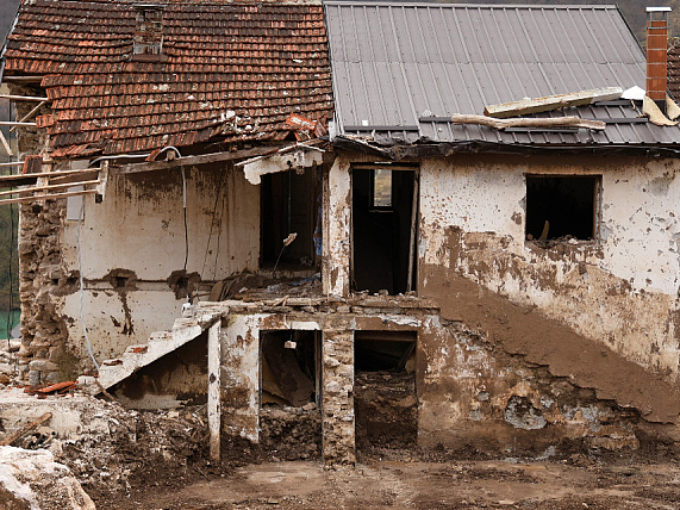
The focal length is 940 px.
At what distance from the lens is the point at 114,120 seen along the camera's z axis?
44.8 feet

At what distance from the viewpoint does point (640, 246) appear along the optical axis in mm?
13262

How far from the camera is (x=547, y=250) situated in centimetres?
1315

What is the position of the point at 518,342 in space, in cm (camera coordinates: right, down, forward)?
(245, 121, 1309)

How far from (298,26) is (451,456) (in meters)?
7.35

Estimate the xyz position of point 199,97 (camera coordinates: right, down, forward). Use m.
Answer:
(-2.10, -2.35, 13.99)

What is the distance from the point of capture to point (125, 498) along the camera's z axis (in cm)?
1082

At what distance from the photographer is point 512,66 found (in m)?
14.6

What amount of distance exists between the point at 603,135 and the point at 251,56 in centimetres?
548

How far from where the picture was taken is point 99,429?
1138 cm

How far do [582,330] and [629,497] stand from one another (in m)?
2.48

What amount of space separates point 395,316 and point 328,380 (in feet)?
4.20

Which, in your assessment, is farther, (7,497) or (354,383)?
(354,383)

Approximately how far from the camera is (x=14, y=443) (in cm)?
1108

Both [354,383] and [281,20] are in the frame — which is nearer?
[354,383]

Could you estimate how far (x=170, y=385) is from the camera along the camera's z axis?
13145 millimetres

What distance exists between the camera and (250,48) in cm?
1503

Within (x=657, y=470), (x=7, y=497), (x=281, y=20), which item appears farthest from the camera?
(x=281, y=20)

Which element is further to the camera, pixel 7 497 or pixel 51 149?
pixel 51 149

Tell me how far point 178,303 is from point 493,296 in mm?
4890

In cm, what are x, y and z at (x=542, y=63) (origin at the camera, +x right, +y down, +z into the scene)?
(312, -295, 1478)

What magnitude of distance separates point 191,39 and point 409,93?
380 centimetres

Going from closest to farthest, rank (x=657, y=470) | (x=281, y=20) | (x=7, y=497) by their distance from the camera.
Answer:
(x=7, y=497) < (x=657, y=470) < (x=281, y=20)
